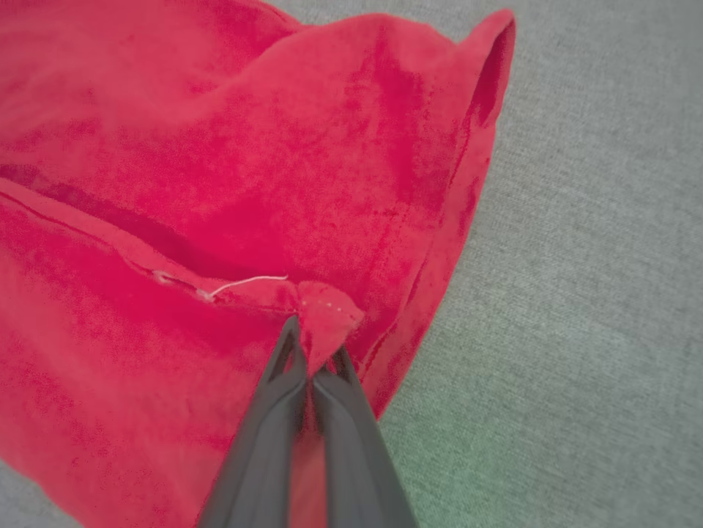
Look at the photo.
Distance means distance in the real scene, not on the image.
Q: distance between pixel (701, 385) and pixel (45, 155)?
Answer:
About 27.0 cm.
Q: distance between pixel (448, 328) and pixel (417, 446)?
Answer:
About 4.1 cm.
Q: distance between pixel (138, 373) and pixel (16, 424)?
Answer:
About 5.2 cm.
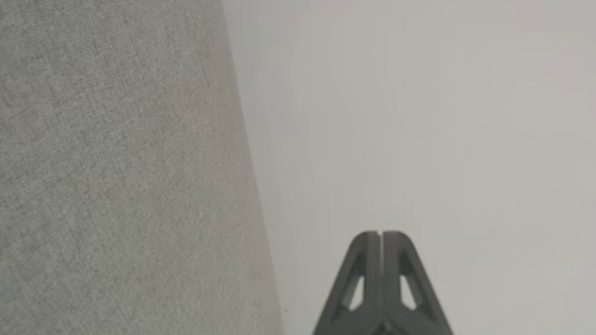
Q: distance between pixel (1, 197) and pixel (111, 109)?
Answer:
About 7.1 cm.
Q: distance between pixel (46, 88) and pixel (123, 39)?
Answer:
About 6.1 cm.
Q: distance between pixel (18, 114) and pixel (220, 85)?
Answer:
About 20.1 cm.
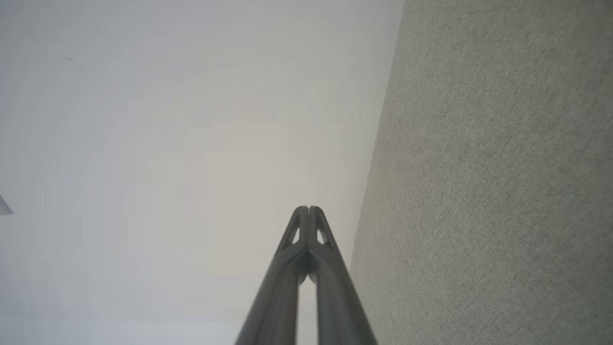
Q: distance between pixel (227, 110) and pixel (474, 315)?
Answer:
About 48.5 cm.
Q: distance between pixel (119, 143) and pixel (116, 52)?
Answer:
About 17.9 cm.
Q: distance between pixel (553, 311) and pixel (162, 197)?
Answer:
About 63.7 cm.
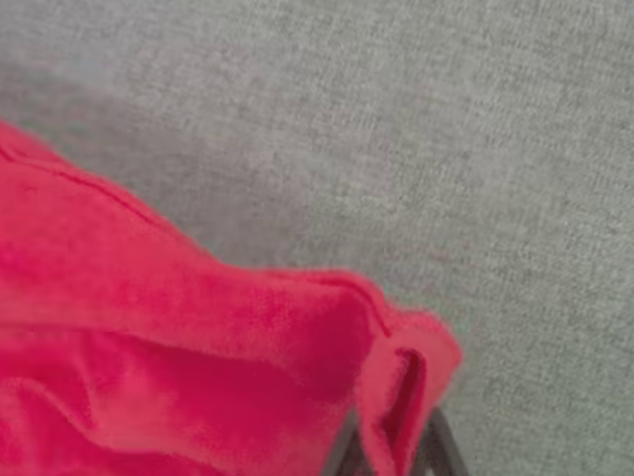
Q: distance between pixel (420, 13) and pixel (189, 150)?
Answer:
About 6.1 cm.
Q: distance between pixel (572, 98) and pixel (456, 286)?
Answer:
About 5.0 cm.
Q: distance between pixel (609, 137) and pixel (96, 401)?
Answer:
About 12.0 cm.
